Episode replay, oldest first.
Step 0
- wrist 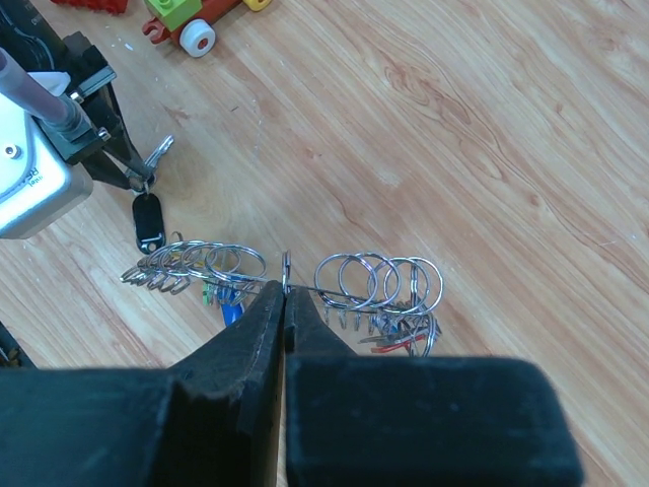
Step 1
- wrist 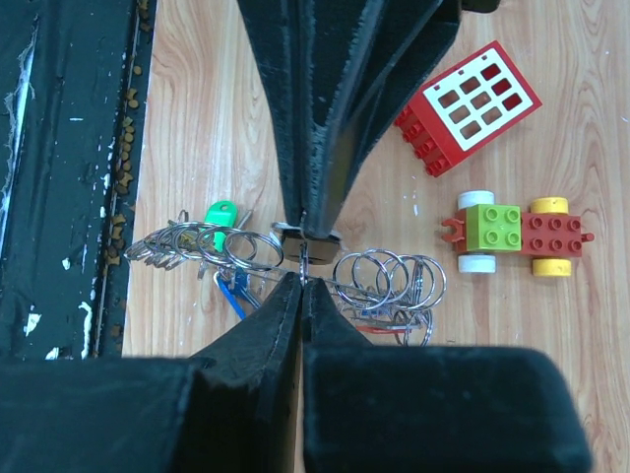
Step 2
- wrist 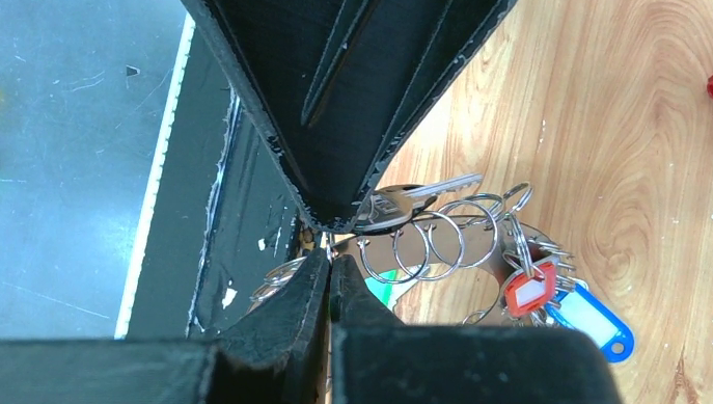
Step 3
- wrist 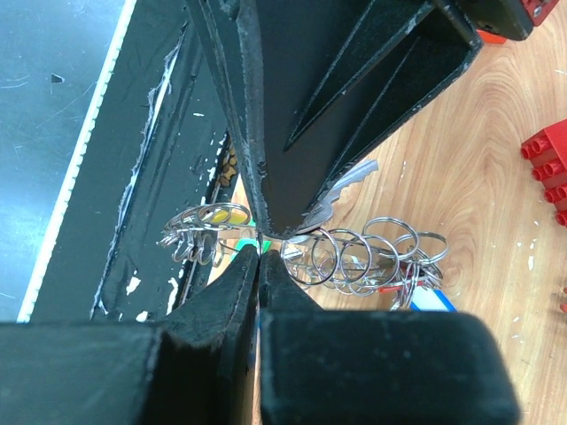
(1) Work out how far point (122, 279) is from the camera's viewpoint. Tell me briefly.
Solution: About 30.1 cm.
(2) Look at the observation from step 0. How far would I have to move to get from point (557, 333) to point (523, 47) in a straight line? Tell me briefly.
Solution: About 23.9 cm.
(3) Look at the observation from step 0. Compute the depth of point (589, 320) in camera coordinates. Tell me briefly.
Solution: 34.3 cm from the camera.
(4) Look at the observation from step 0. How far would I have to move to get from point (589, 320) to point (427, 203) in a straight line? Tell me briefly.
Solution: Around 15.3 cm.
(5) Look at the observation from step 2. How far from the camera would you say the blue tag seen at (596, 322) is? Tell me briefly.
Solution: Somewhere near 22.0 cm.
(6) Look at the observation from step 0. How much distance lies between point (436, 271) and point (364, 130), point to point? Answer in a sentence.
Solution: It comes to 12.6 cm.
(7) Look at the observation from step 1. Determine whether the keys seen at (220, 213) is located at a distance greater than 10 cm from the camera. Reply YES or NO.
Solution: YES
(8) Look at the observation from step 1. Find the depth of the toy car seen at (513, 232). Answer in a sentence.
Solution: That's 29.0 cm.
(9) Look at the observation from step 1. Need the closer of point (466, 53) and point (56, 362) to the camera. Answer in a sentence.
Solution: The closer one is point (56, 362).
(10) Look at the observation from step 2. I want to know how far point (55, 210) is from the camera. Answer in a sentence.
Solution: It's 36.8 cm away.
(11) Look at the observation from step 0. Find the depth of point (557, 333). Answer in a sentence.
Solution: It's about 33.9 cm away.
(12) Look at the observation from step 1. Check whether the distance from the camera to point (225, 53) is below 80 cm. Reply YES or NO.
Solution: YES
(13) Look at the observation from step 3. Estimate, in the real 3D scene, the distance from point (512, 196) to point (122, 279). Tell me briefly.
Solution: Looks like 29.4 cm.
